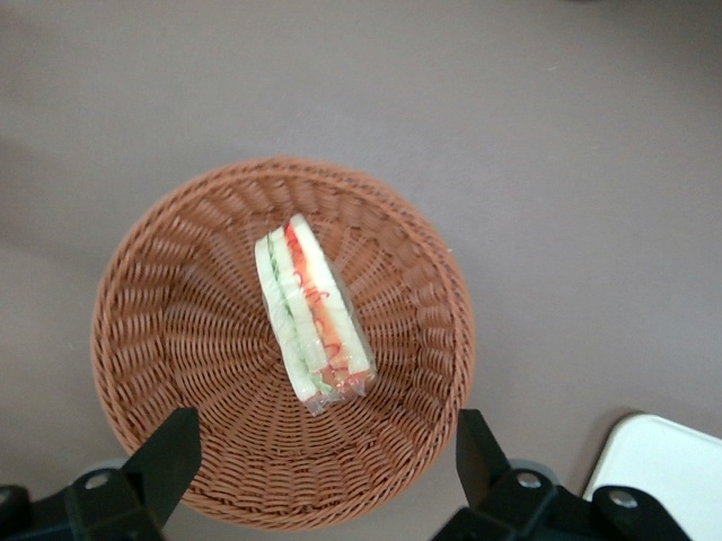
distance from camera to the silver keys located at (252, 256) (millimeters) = Not found.
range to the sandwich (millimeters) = 283
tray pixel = (665, 462)
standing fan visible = No.
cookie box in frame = No.
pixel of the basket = (168, 338)
